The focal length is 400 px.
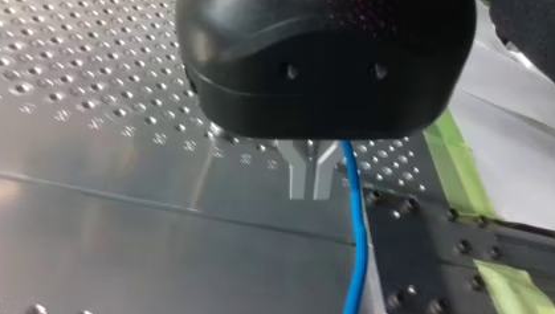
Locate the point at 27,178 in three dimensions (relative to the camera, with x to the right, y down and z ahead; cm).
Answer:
(-13.6, 1.2, 22.0)

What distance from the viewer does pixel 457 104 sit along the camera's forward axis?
0.47 metres

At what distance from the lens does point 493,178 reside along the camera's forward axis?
0.39 metres

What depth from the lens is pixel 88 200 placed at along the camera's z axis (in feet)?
0.73

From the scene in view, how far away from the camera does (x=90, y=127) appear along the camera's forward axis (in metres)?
0.26

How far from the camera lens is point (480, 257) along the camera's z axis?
300mm

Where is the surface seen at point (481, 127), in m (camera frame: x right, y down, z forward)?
(0.227, -0.032, 0.448)

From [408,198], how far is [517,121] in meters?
0.29

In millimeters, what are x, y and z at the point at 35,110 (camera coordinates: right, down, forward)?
(-150, -29, 252)

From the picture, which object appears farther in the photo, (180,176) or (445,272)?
(445,272)

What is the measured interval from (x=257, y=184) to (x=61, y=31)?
19.3 cm

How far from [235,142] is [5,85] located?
15.0 cm

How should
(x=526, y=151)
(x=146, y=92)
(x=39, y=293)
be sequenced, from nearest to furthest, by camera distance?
(x=39, y=293) < (x=146, y=92) < (x=526, y=151)

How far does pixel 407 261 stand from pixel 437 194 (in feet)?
0.30

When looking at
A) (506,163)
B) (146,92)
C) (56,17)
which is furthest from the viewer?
(506,163)

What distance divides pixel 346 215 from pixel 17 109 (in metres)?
0.22

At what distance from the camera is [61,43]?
0.30 meters

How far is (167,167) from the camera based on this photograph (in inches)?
10.13

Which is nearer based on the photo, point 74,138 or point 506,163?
point 74,138

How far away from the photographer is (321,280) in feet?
0.78

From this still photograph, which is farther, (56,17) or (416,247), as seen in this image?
(56,17)

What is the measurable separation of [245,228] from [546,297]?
8.89 inches

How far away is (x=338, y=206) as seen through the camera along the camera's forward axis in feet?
0.94
